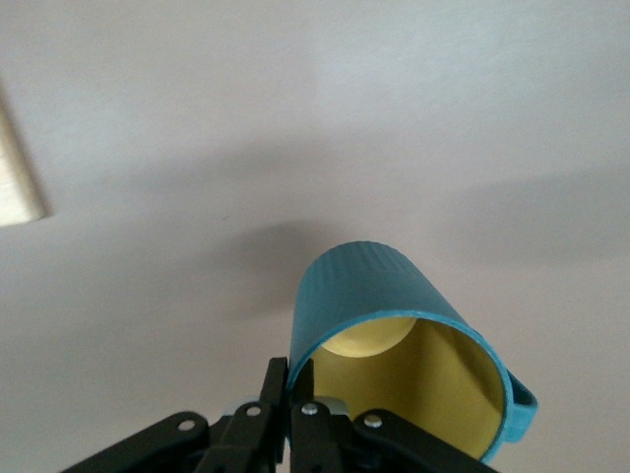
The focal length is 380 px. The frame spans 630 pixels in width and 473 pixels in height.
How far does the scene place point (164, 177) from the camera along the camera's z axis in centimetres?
36.0

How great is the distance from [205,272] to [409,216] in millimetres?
211

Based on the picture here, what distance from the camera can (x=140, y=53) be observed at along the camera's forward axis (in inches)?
12.83

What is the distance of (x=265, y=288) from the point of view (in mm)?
389

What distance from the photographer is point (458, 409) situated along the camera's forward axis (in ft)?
0.506

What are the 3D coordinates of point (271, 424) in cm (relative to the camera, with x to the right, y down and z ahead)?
(-1.4, 5.6, 11.4)

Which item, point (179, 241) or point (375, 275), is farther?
point (179, 241)

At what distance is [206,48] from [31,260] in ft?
0.945

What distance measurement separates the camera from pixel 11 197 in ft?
1.179

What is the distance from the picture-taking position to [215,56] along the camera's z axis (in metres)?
0.322

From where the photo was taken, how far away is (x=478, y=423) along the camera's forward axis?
5.55 inches

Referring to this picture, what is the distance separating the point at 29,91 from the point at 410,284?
0.386m

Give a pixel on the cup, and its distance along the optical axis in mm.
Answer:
[404, 346], 210 mm

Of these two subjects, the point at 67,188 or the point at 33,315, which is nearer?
the point at 67,188

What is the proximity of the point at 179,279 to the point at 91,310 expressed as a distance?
11.3 centimetres

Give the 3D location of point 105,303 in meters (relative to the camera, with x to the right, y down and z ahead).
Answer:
(-0.228, 0.070, 0.408)

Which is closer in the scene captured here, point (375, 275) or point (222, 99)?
point (375, 275)

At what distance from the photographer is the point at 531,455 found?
0.433 m
